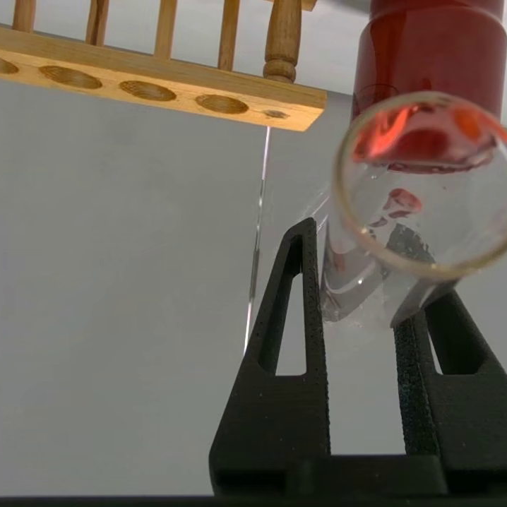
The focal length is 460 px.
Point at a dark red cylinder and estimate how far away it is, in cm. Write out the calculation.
Position in the image: (433, 50)
Endpoints: (358, 57), (505, 59)
Size in the image = √((505 - 358)² + (59 - 57)²) = 147 px
Actual size ≈ 7.3 cm
Depth = focal length × actual size / size in the image = 460 × 7.3 / 147 = 22.8 cm
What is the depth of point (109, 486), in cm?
39.4
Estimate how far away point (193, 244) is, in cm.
39.9
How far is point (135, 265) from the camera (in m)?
0.39
